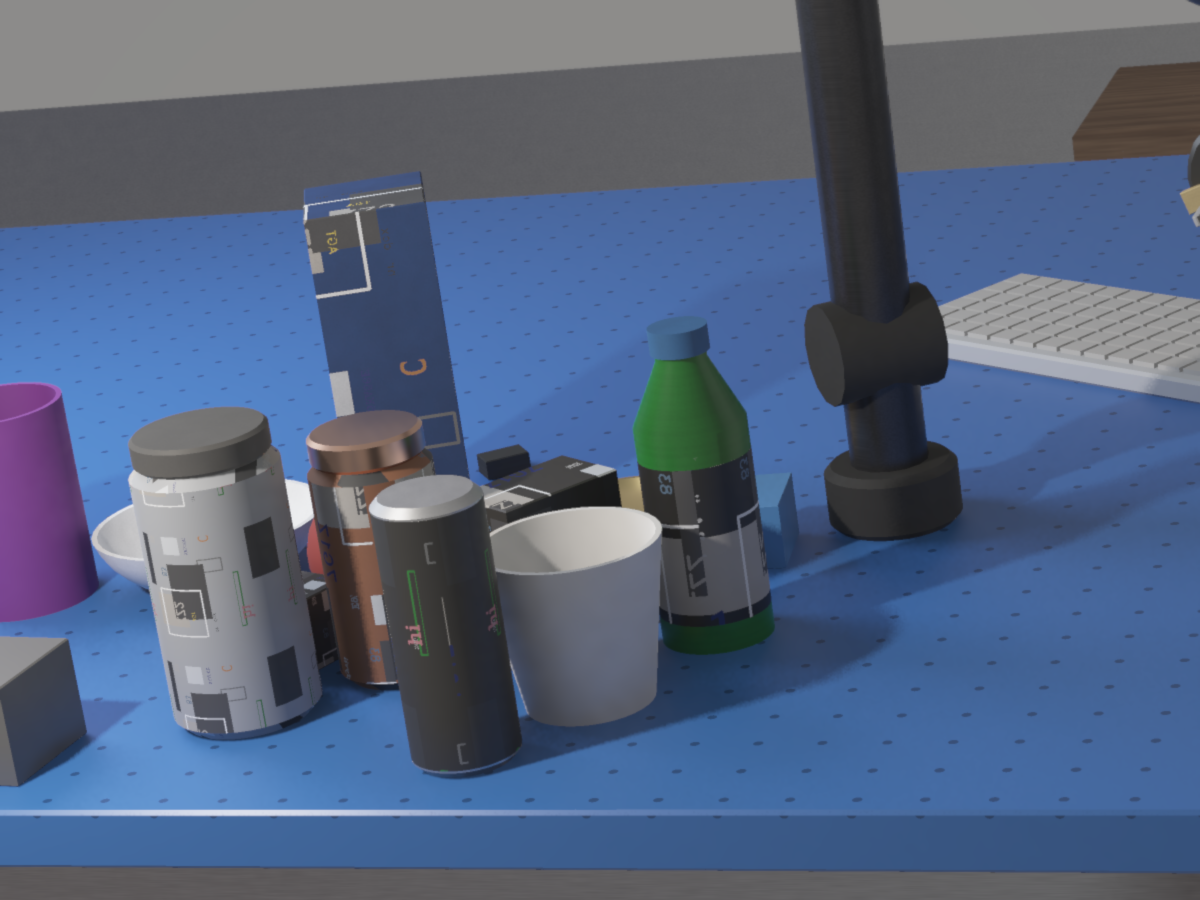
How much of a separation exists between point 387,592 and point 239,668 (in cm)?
12.2

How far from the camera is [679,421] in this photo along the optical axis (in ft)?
5.441

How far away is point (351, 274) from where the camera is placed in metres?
1.852

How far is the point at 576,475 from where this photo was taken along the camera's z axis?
67.56 inches

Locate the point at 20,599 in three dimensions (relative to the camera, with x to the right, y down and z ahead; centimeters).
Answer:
(-32.0, 8.2, 188.0)

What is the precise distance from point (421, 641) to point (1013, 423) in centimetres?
52.6

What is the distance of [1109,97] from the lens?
3.195 m

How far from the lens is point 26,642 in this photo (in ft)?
5.558

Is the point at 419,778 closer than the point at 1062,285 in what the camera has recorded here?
Yes

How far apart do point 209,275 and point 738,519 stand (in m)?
0.978

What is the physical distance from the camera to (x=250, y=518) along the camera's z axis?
1639 millimetres

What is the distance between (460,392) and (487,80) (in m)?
4.377

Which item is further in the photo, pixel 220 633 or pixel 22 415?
pixel 22 415

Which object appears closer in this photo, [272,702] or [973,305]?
[272,702]

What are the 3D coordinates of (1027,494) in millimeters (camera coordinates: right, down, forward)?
(232, 24, 1851)

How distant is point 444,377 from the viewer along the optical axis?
6.148 feet

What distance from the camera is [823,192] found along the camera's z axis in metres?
1.773
